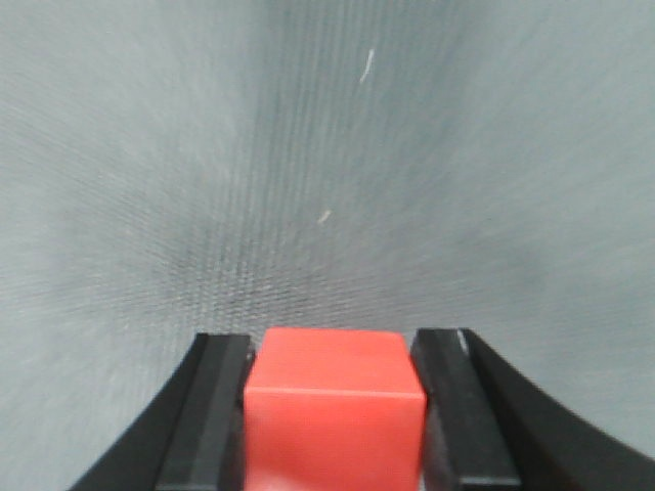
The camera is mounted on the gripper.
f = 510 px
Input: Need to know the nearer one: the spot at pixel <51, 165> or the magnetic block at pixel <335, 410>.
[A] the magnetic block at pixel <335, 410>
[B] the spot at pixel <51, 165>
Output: A
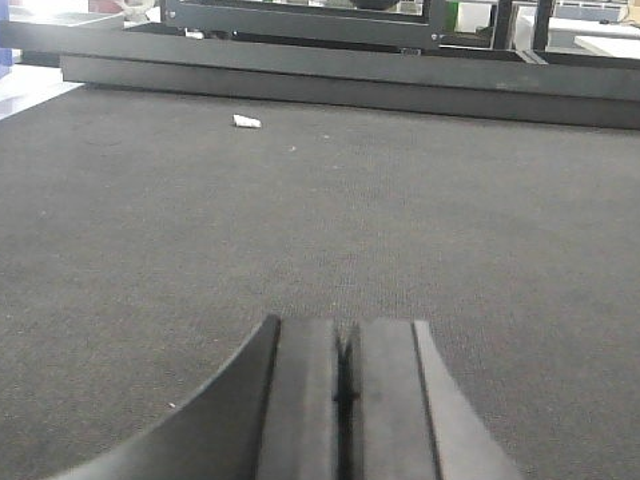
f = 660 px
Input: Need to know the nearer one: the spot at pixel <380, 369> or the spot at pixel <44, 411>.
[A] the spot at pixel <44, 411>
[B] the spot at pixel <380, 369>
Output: B
